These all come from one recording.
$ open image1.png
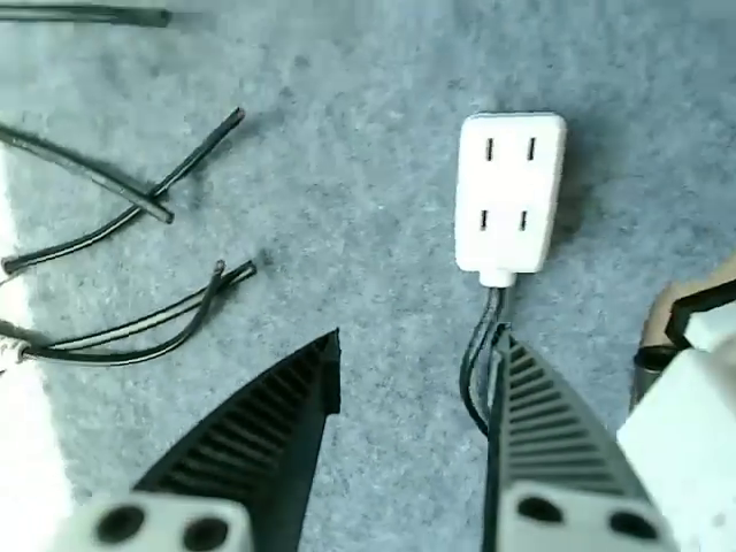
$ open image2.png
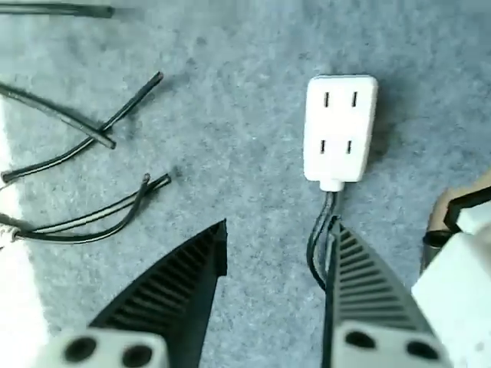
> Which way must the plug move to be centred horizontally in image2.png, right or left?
Left
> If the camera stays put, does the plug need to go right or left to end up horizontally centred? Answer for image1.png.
Left
